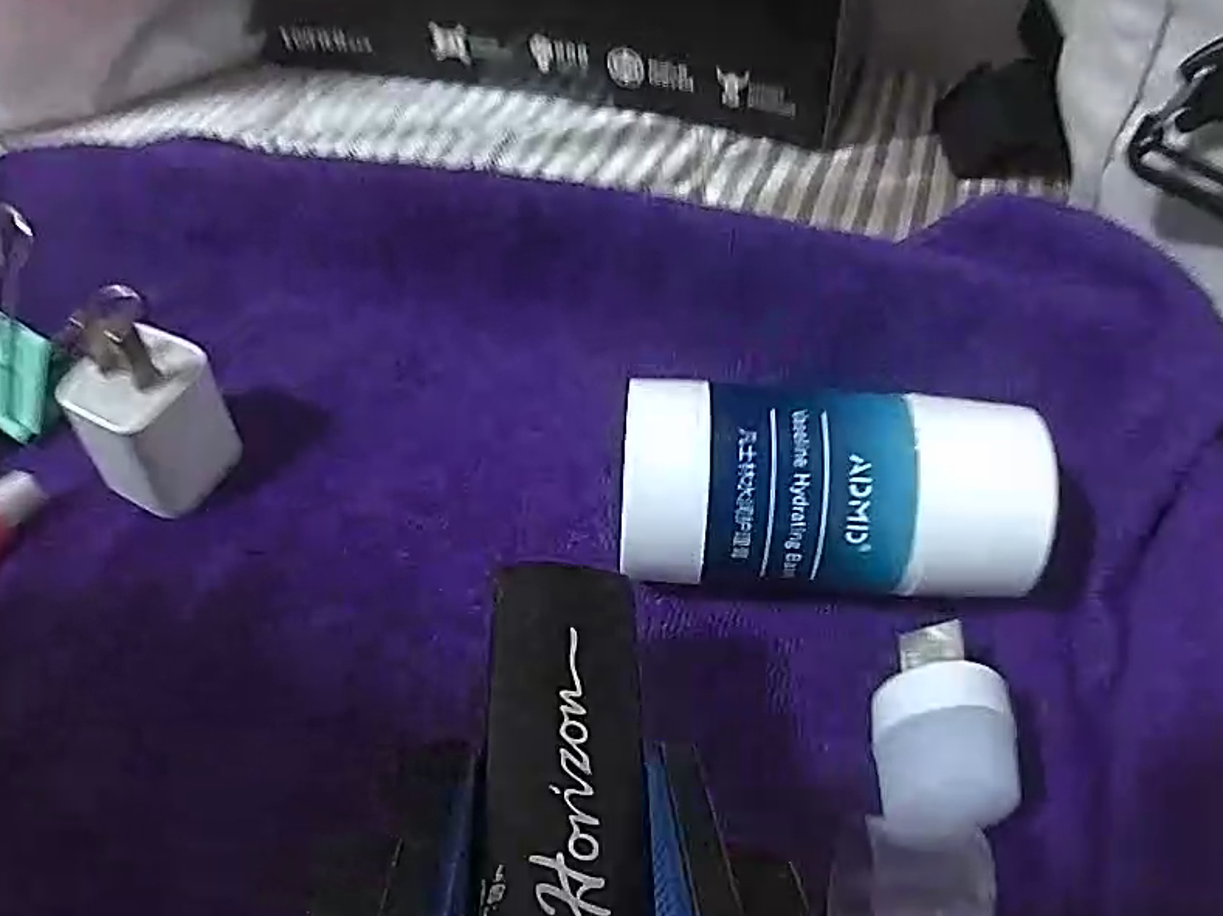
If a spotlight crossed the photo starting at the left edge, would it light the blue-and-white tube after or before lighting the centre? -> after
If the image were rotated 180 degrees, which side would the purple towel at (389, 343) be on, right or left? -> right
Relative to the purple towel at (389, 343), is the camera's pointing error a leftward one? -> no
